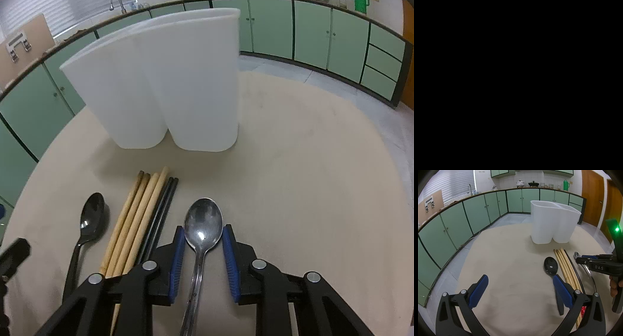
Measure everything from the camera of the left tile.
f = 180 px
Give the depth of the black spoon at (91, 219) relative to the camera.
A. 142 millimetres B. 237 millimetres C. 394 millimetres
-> A
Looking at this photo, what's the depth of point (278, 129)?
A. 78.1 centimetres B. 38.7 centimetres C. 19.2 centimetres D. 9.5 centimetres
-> C
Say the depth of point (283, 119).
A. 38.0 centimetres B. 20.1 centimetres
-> B
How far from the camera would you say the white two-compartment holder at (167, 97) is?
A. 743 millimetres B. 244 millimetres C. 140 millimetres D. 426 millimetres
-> C
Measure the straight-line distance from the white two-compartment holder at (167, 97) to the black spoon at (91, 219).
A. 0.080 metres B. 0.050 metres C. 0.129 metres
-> C
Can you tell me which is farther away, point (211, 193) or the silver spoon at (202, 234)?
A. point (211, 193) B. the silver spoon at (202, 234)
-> A
